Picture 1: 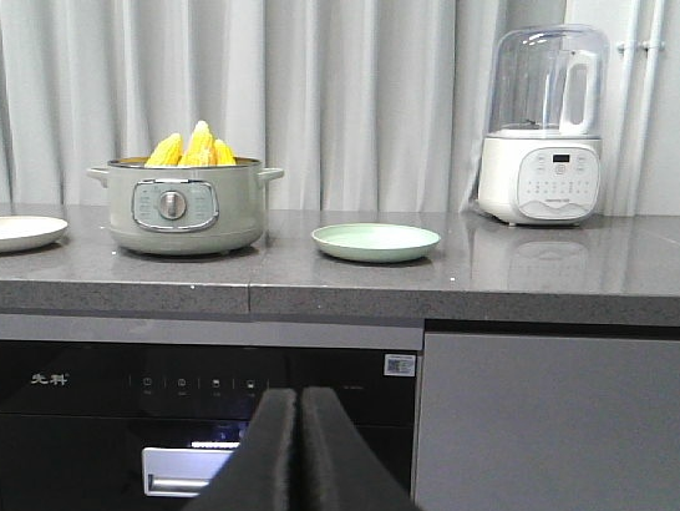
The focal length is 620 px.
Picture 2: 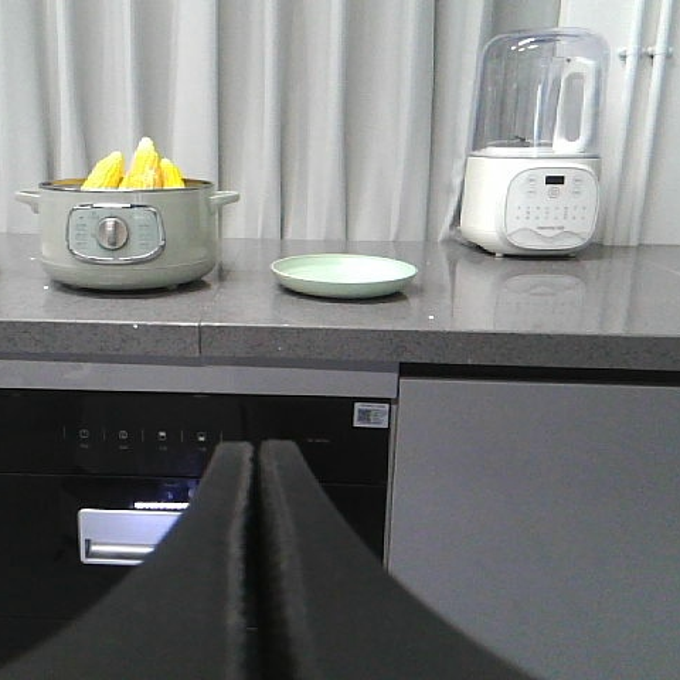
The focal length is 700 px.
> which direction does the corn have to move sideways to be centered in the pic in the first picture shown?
right
